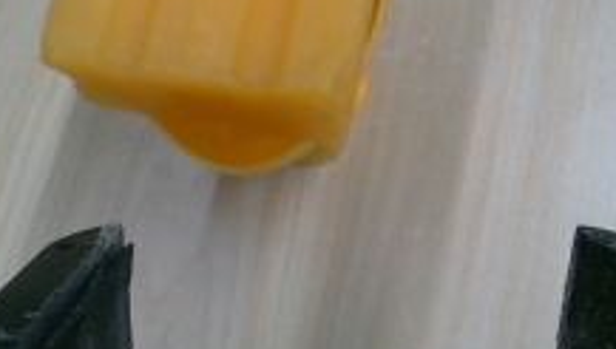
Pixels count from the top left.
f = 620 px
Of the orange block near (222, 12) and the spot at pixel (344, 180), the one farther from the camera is the spot at pixel (344, 180).
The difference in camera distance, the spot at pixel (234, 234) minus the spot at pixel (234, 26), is 74 mm.
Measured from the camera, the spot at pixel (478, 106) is 214 mm away.
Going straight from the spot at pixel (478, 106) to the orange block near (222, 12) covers 110 mm.
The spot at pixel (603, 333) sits 90 mm from the camera.
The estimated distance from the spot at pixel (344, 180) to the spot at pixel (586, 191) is 78 mm.
